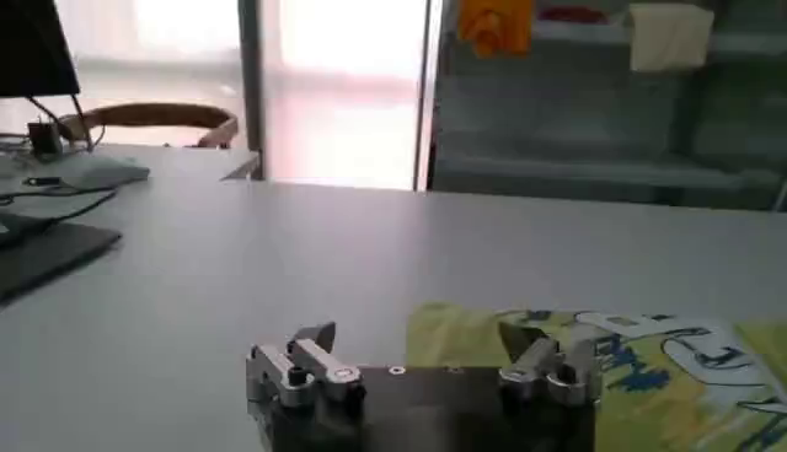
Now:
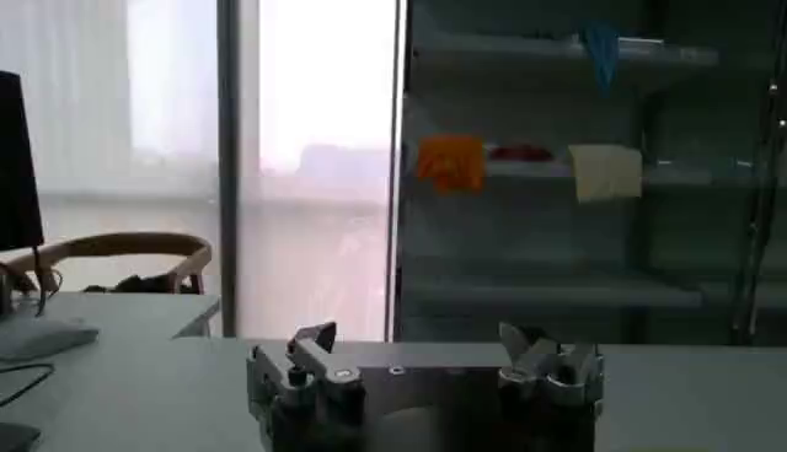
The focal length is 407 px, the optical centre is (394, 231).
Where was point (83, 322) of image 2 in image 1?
[134, 161]
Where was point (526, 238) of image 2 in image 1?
[565, 117]
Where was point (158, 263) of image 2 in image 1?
[186, 134]
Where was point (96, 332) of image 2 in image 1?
[147, 170]
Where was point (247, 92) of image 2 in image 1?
out of view
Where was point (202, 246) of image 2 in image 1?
[228, 118]
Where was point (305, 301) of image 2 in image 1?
[333, 178]
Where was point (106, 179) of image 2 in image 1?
[124, 44]
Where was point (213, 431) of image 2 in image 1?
[275, 245]
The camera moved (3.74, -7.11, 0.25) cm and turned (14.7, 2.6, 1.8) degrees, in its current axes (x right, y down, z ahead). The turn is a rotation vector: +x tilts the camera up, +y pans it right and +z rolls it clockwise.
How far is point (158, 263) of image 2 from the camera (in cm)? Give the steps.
Same point in image 1: (186, 134)
Lens distortion: small
Corrected for the turn = (186, 134) rotated by (-14.7, -2.6, -1.8) degrees = (166, 246)
Parallax in y = 246 − 263 = -17 px
Pixels from centre = 246 − 231 = 15 px
Depth = (focal length × move down − pixels from centre × move ahead) / parallax = (407 × (-7.11) − 15 × 0.25) / (-17) = (-2893.77 − 3.75) / (-17) = -2897.52 / (-17) = 170.4 cm
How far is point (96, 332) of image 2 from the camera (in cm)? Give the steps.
Same point in image 1: (147, 170)
Lens distortion: small
Corrected for the turn = (147, 170) rotated by (-14.7, -2.6, -1.8) degrees = (122, 283)
Parallax in y = 283 − 332 = -49 px
Pixels from centre = 283 − 231 = 52 px
Depth = (focal length × move down − pixels from centre × move ahead) / parallax = (407 × (-7.11) − 52 × 0.25) / (-49) = (-2893.77 − 13) / (-49) = -2906.77 / (-49) = 59.3 cm
